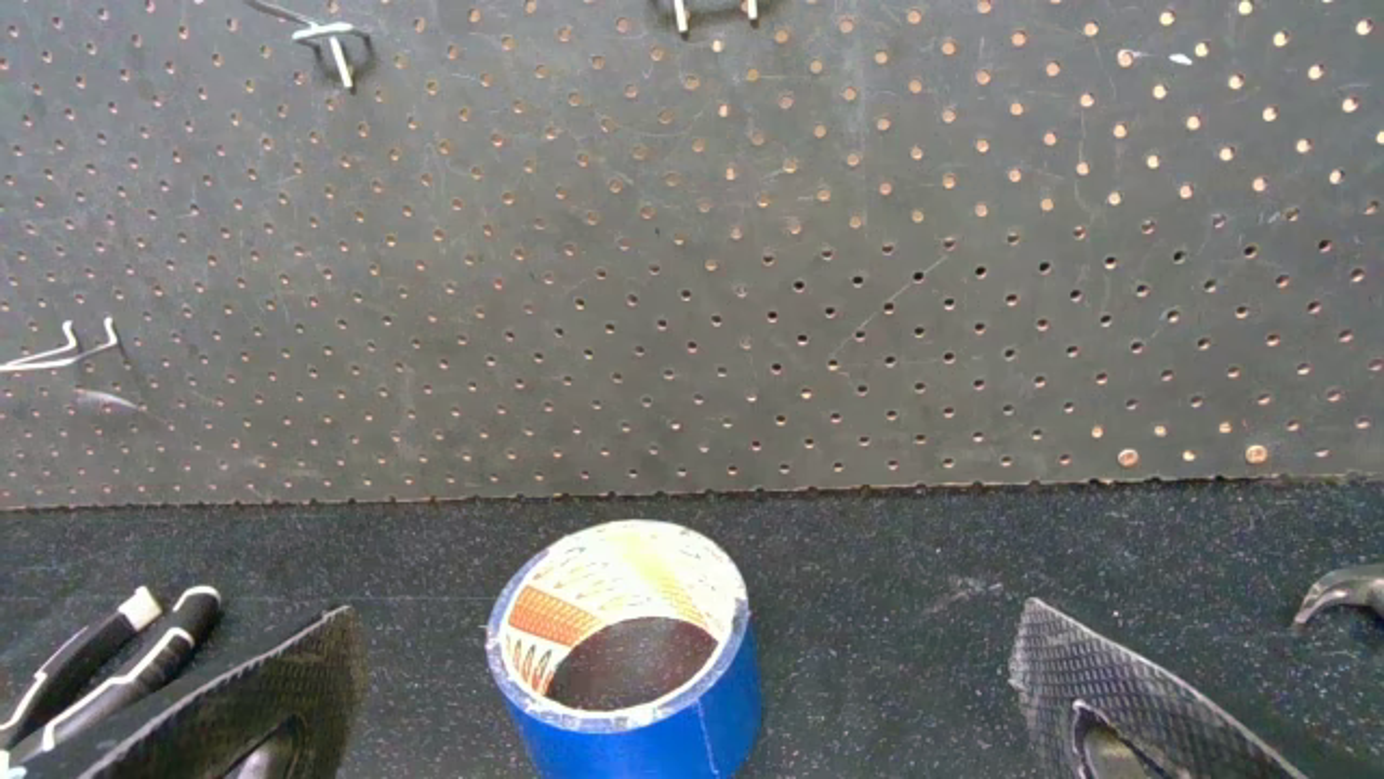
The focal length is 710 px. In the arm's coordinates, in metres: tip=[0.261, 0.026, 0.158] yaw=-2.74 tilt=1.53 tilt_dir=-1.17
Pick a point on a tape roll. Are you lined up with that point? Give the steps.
Tape roll: pixel (617, 630)
Going straight down, the gripper lands: below the picture
Offset right in the picture ≈ -0.055 m
Offset up in the picture ≈ 0.134 m
Picture right, in the arm's axes = (cos(yaw), sin(yaw)) = (cos(-2.74), sin(-2.74)) = (-0.920, -0.391)
Picture up, in the arm's axes = (-sin(yaw), cos(yaw)) = (0.391, -0.920)
Move = offset right × picture right + offset up × picture up = -0.055 × (-0.920, -0.391) + 0.134 × (0.391, -0.920) = (0.103, -0.102) m
Target = tip + move = (0.261, 0.026) + (0.103, -0.102) = (0.364, -0.076) m
Length of the move = √(0.103² + (-0.102)²) = 0.145 m
Lined up (within 0.02 m)? 0.145 ≥ 0.02, so no
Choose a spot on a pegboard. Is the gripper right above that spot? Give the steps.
Pegboard: pixel (900, 241)
Going straight down, the gripper lands: below the picture
Offset right in the picture ≈ 0.081 m
Offset up in the picture ≈ 0.219 m
Picture right, in the arm's axes = (cos(yaw), sin(yaw)) = (cos(-2.74), sin(-2.74)) = (-0.920, -0.391)
Picture up, in the arm's axes = (-sin(yaw), cos(yaw)) = (0.391, -0.920)
Move = offset right × picture right + offset up × picture up = 0.081 × (-0.920, -0.391) + 0.219 × (0.391, -0.920) = (0.011, -0.233) m
Target = tip + move = (0.261, 0.026) + (0.011, -0.233) = (0.272, -0.207) m
Length of the move = √(0.011² + (-0.233)²) = 0.233 m
Lined up (within 0.02 m)? 0.233 ≥ 0.02, so no
